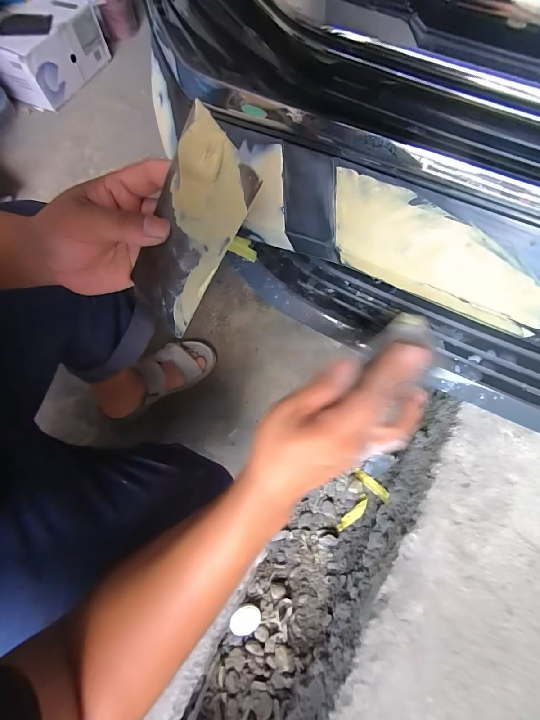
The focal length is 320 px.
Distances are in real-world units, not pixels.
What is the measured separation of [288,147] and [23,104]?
1.35 metres

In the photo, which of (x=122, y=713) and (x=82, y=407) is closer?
(x=122, y=713)

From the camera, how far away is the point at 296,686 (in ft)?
2.31

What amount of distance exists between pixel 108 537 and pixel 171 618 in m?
0.14

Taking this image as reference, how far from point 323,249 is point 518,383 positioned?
24.9 cm

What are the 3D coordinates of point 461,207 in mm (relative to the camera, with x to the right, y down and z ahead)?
(128, -103, 208)

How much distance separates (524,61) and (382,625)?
0.75m

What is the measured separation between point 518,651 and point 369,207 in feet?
2.49

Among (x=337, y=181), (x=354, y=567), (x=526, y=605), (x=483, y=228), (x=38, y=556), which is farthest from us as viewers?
(x=354, y=567)

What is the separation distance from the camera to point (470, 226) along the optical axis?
210mm

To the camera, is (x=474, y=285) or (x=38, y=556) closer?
(x=474, y=285)

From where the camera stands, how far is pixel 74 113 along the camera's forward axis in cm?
109.7

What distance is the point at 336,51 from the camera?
0.496ft

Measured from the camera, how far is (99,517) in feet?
1.16

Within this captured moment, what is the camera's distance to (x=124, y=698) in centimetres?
23.7

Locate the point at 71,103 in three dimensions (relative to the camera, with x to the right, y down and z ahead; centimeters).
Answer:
(-68.1, -89.0, 107.8)

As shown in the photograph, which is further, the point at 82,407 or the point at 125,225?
the point at 82,407

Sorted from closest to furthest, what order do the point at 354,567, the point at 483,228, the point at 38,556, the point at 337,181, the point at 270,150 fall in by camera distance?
1. the point at 483,228
2. the point at 337,181
3. the point at 270,150
4. the point at 38,556
5. the point at 354,567

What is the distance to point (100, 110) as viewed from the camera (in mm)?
1098

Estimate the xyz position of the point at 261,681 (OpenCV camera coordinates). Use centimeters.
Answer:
(-1.6, 67.0, 72.7)

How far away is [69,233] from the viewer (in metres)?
0.21

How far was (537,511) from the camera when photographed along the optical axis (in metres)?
0.63

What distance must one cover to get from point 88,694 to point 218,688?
26.16 inches
